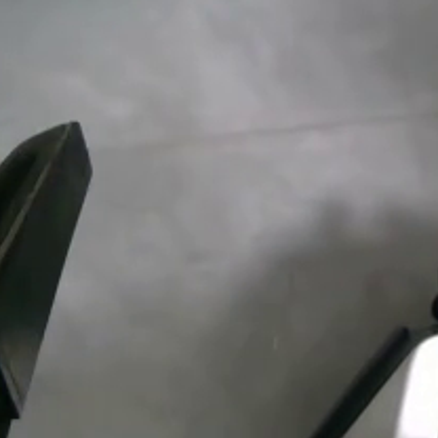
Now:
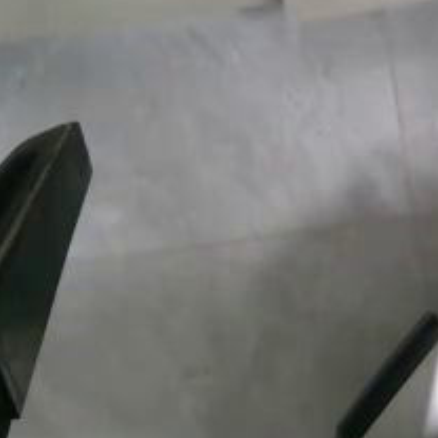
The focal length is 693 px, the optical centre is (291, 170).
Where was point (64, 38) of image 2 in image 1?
out of view
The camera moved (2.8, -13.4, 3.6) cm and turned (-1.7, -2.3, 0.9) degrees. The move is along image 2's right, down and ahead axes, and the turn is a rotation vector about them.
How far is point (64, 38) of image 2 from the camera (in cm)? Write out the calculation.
In image 1: out of view, so can't triangulate
Estimated depth ≈ 72.4 cm
